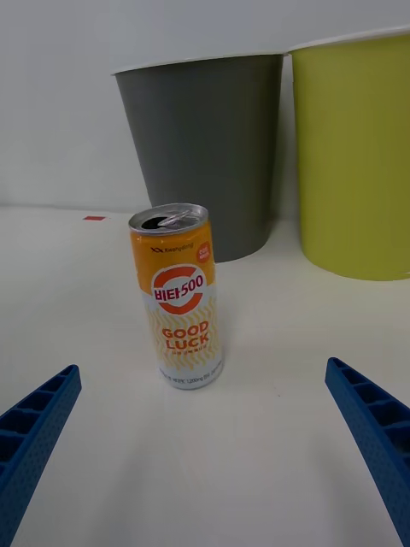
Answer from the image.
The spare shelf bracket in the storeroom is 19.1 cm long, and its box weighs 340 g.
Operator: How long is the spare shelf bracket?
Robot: 19.1 cm
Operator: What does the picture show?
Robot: A slim drink can stands on a white surface in front of a dark gray bin and a yellow-green bin, with blue gripper fingers at the lower edges.
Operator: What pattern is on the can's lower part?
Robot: Wavy yellow lines
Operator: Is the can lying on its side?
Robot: No, it's upright.
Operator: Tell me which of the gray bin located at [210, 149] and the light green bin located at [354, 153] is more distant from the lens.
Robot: the gray bin
